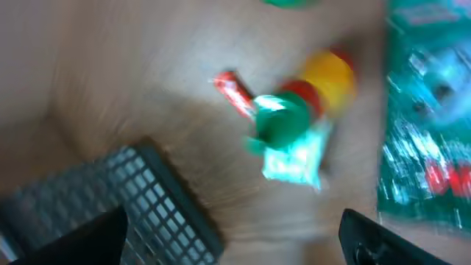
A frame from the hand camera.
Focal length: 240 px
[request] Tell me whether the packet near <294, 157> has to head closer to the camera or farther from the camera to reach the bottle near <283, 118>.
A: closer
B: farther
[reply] A
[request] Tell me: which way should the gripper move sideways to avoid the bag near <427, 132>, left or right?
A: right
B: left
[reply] B
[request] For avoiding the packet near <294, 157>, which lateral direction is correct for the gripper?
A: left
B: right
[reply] A
